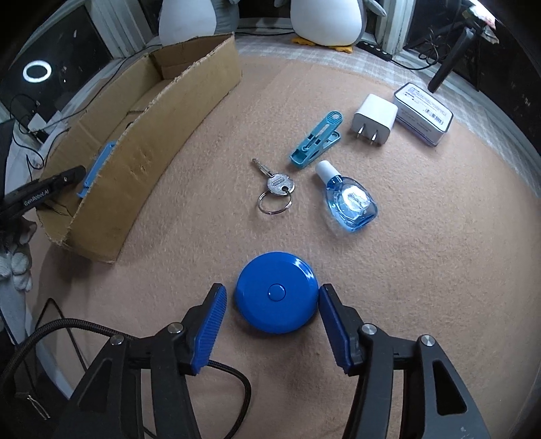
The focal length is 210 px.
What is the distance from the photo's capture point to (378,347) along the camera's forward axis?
63mm

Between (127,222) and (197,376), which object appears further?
(127,222)

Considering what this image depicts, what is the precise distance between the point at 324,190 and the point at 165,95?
144 mm

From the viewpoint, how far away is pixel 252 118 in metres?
0.180

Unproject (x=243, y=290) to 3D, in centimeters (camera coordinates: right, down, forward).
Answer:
(-1.7, 3.3, 12.0)

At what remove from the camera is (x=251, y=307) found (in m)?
0.117

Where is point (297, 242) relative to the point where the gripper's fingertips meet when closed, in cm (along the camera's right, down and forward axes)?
(1.6, -3.1, 1.1)

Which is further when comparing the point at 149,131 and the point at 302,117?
the point at 302,117

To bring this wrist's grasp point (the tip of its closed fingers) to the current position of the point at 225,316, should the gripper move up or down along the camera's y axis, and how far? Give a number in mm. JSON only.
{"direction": "down", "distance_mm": 18}

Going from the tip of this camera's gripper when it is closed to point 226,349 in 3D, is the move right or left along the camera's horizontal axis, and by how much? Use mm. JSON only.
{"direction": "left", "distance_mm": 32}

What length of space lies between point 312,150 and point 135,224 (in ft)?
0.527

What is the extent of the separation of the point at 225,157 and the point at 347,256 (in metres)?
0.125

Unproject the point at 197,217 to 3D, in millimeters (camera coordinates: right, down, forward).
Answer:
(-56, -13, 152)

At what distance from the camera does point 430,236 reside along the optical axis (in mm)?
132

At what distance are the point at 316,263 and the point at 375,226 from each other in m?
0.052

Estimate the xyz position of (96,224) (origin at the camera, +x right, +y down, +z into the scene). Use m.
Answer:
(-0.124, -0.007, 0.109)

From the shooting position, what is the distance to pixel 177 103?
133 millimetres

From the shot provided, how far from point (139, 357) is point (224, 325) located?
71 millimetres

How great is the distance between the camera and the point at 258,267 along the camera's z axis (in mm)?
122

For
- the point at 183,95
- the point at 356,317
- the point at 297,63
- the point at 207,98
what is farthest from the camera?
the point at 297,63

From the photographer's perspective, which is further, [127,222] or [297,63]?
[297,63]

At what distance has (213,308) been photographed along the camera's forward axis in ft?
0.318

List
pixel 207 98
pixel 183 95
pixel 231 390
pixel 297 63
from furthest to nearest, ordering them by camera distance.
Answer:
pixel 297 63
pixel 207 98
pixel 183 95
pixel 231 390

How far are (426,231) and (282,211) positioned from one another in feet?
0.386

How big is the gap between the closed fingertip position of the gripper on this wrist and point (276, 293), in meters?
0.013

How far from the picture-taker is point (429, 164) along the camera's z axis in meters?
0.151

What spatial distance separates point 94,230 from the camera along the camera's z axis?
10.9 cm
